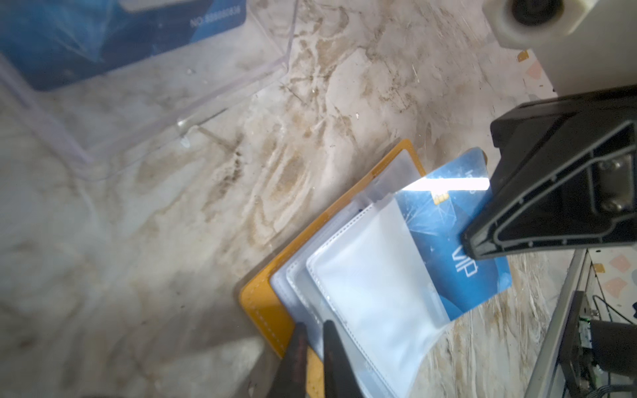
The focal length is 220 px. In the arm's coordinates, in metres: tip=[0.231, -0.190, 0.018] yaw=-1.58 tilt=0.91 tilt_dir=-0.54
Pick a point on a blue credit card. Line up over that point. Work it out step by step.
Blue credit card: pixel (448, 224)
Going straight down, the gripper lands at: (299, 334)
Error right in the picture: about 0.063 m
Error up in the picture: about 0.048 m
Picture right, in the arm's axes = (cos(yaw), sin(yaw)) = (cos(-1.58), sin(-1.58)) = (-0.009, -1.000)
Picture up, in the arm's axes = (-sin(yaw), cos(yaw)) = (1.000, -0.009)
Move = error right * picture right + error up * picture up = 0.063 * (-0.009, -1.000) + 0.048 * (1.000, -0.009) = (0.047, -0.063) m
Target = tip + move = (0.231, -0.190) + (0.047, -0.063) = (0.278, -0.253) m
Distance to move = sqrt(0.047^2 + (-0.063)^2) = 0.079 m
Lined up already (within 0.02 m)? 0.079 >= 0.02, so no
